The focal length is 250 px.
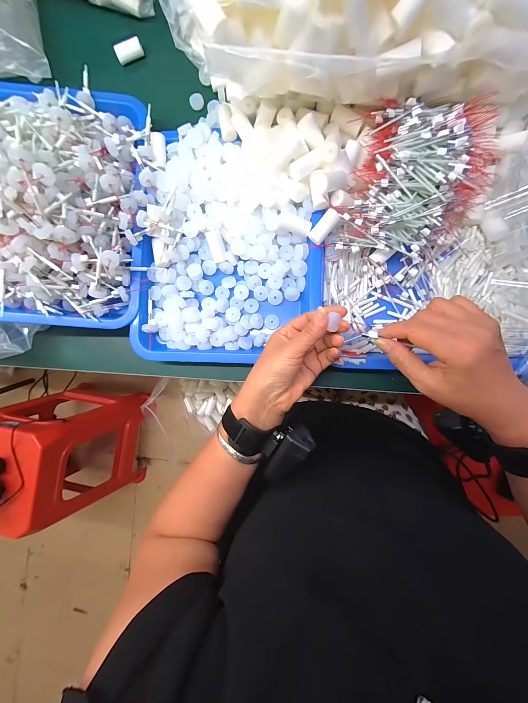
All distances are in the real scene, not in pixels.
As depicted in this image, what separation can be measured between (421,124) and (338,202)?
111 millimetres

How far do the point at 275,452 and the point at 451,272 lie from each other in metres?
0.318

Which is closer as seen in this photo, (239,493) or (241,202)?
(239,493)

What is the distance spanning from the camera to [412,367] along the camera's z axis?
0.242 metres

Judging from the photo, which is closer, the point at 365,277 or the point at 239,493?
the point at 239,493

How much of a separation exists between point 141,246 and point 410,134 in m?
0.355

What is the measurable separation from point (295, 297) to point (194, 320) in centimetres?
14.4

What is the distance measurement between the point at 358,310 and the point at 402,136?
0.647 ft

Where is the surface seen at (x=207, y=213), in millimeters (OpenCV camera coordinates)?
(-78, -193, 354)

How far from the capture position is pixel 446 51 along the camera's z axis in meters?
0.245

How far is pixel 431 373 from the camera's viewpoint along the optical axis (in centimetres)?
23.6

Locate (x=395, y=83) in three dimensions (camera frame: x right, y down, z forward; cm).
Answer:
(14.0, -28.7, 27.1)

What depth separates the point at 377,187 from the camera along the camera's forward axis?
0.302m

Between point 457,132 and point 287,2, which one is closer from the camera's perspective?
point 287,2

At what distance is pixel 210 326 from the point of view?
0.355 metres

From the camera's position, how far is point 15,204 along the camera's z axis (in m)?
0.272

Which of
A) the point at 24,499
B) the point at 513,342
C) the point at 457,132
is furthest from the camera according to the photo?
the point at 24,499

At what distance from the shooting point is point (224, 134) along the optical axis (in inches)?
13.43

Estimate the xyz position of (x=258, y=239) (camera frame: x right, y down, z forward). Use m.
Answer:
(-0.008, -0.152, 0.344)

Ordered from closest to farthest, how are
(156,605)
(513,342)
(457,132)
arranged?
(156,605) → (457,132) → (513,342)

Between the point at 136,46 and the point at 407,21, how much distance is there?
410 mm

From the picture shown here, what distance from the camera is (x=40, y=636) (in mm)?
1229

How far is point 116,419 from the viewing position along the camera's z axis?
95.7 cm
